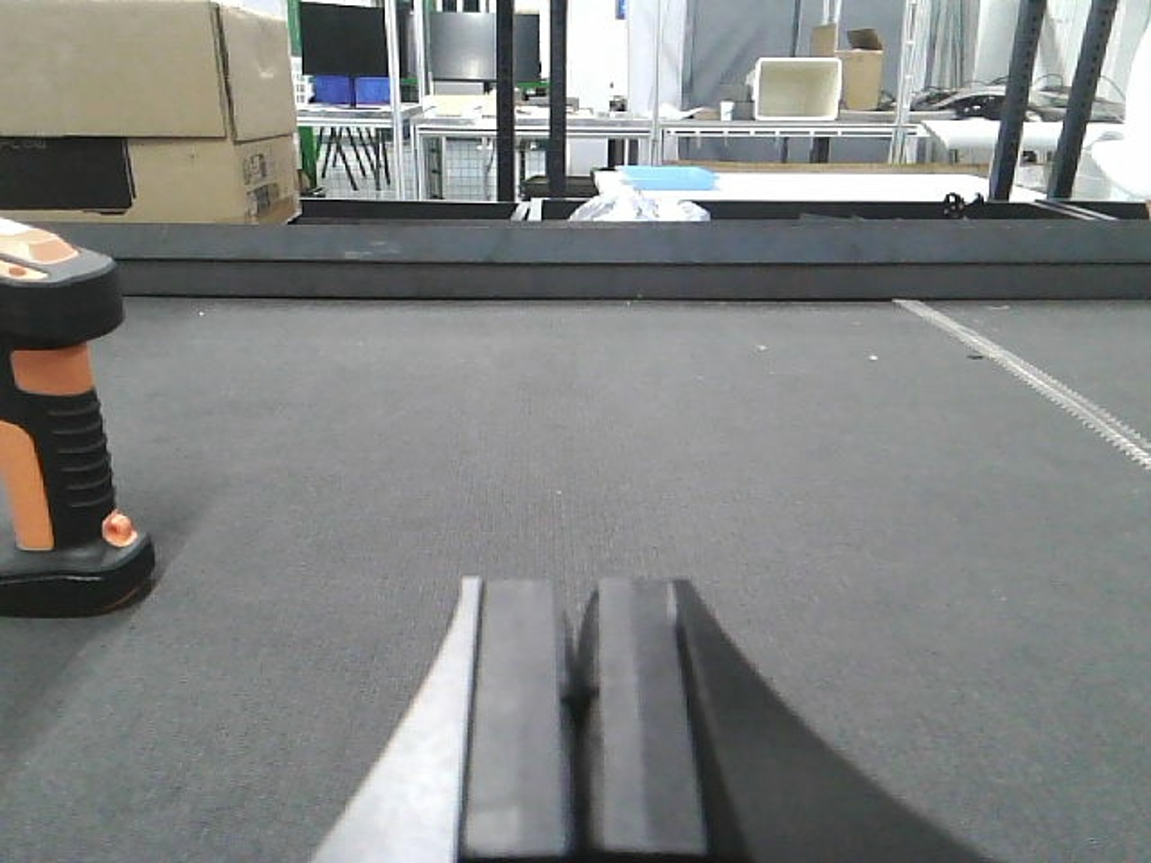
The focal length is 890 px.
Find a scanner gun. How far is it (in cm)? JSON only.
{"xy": [63, 452], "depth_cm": 38.9}
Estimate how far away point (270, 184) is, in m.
1.047
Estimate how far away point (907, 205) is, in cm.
181.9
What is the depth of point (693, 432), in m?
0.605
